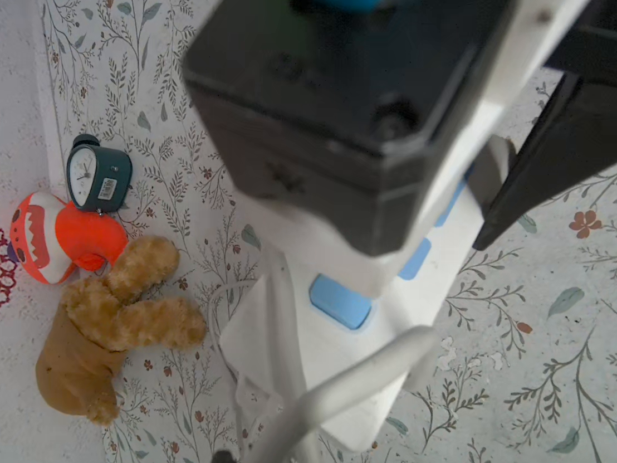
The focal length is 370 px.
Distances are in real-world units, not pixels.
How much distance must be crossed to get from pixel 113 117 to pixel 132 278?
0.238m

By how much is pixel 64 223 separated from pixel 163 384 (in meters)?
0.262

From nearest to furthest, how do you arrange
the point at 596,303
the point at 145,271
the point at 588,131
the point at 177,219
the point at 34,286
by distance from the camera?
the point at 588,131, the point at 596,303, the point at 145,271, the point at 177,219, the point at 34,286

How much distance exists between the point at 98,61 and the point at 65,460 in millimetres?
588

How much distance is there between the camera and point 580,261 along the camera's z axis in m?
0.323

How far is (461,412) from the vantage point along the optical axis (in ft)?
1.182

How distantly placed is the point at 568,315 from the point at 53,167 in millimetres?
705

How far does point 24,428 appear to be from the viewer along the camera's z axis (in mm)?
490

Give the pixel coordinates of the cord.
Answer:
[353, 383]

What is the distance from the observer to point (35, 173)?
558 mm

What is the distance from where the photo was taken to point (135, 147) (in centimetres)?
51.6

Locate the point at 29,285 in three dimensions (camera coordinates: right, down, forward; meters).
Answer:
(-0.438, 0.079, 0.528)

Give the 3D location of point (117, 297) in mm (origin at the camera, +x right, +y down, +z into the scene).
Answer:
(-251, 80, 456)

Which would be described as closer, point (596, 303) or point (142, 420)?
point (596, 303)

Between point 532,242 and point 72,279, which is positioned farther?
point 72,279

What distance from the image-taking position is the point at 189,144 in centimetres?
47.7

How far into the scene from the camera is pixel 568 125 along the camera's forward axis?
108mm

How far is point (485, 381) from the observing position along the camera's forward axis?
1.154 feet
